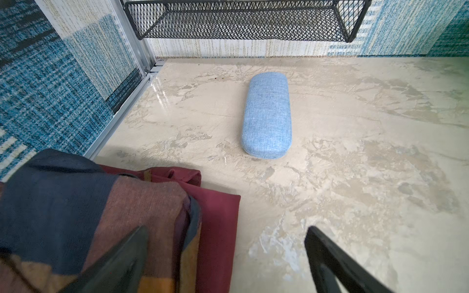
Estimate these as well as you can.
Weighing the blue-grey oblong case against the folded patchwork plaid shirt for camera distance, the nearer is the folded patchwork plaid shirt.
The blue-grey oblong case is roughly 5.9 centimeters across.
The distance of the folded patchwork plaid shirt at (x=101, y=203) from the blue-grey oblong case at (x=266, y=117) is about 17.8 centimeters.
